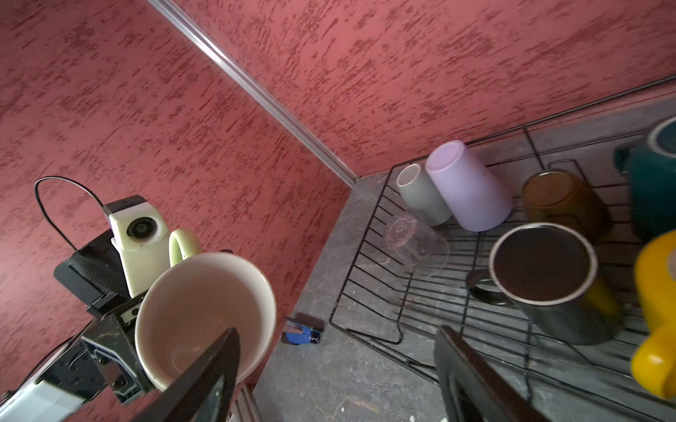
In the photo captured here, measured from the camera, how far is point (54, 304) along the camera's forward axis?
1.701 ft

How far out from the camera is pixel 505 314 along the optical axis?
12.13 inches

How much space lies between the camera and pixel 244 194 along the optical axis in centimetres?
74.8

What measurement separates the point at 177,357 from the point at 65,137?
68.2 centimetres

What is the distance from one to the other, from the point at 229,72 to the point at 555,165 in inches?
32.78

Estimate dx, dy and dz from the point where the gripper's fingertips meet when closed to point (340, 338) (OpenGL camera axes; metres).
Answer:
(0.016, -0.228, -0.432)

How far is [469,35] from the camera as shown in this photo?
388mm

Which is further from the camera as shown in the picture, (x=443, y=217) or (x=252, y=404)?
(x=252, y=404)

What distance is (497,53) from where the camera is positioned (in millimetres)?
391

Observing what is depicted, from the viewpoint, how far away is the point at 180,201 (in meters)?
0.65

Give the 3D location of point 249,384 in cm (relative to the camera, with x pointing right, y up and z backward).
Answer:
(-25.5, -51.0, -71.6)

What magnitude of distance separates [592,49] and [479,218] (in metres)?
0.27

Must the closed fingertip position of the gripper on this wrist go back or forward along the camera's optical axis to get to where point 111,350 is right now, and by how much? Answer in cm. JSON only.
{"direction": "forward", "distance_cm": 7.1}

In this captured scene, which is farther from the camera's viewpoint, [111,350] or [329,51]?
[329,51]

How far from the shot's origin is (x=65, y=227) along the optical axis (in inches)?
21.06

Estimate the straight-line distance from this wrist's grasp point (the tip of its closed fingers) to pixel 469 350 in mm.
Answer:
49

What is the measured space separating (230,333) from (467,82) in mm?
536

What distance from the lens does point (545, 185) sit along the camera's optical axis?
0.27 meters

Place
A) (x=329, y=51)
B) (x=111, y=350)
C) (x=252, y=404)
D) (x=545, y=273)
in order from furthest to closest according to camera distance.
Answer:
(x=252, y=404)
(x=329, y=51)
(x=545, y=273)
(x=111, y=350)

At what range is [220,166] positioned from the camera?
28.11 inches

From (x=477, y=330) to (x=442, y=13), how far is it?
460 mm

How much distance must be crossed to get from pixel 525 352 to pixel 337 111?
2.058 feet

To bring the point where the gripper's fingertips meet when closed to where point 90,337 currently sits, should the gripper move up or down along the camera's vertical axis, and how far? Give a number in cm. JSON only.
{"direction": "down", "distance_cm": 4.1}

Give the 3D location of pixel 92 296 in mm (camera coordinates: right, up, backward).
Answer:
(-266, -95, -261)

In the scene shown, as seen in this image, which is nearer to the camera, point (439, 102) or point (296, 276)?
point (439, 102)

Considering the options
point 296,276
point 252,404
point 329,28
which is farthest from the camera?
point 296,276

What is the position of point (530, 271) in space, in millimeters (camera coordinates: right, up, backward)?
(185, -59, -223)
